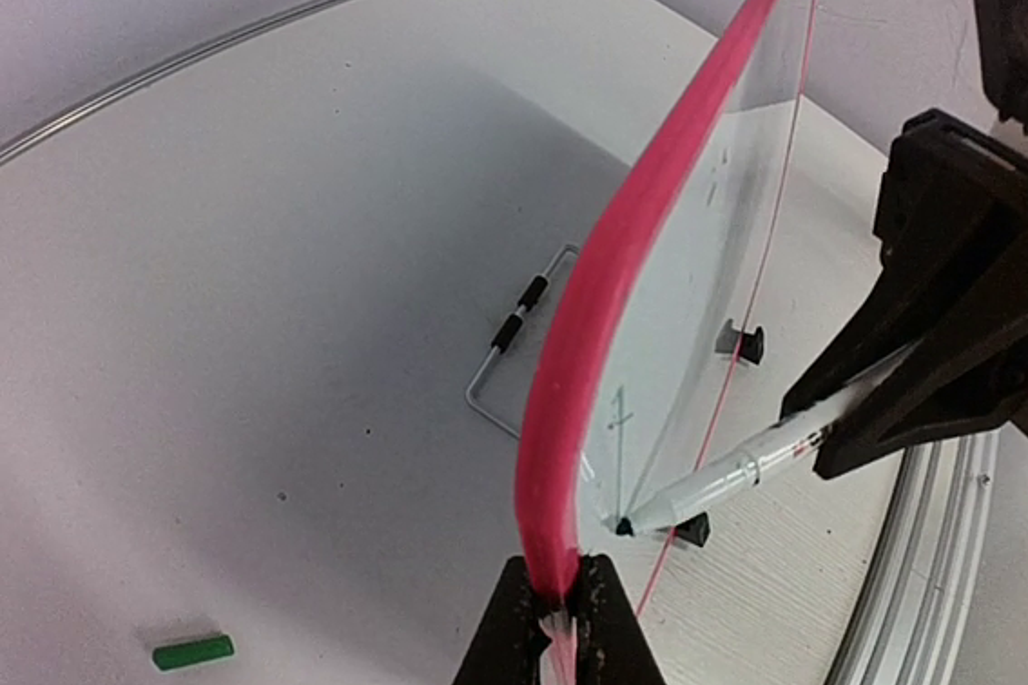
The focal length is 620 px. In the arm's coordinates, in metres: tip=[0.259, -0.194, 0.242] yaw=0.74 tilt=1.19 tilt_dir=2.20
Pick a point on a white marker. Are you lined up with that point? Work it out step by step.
White marker: pixel (795, 437)
Where the gripper would land if it went straight down: (438, 665)
Offset right in the picture ≈ 0.052 m
Offset up in the picture ≈ 0.032 m
Picture right, in the arm's axes = (cos(yaw), sin(yaw)) = (cos(0.74), sin(0.74)) = (0.738, 0.674)
Picture up, in the arm's axes = (-sin(yaw), cos(yaw)) = (-0.674, 0.738)
Move = offset right × picture right + offset up × picture up = 0.052 × (0.738, 0.674) + 0.032 × (-0.674, 0.738) = (0.017, 0.059) m
Target = tip + move = (0.259, -0.194) + (0.017, 0.059) = (0.276, -0.135) m
Distance to move = √(0.017² + 0.059²) = 0.061 m
Lined up (within 0.02 m)? 0.061 ≥ 0.02, so no
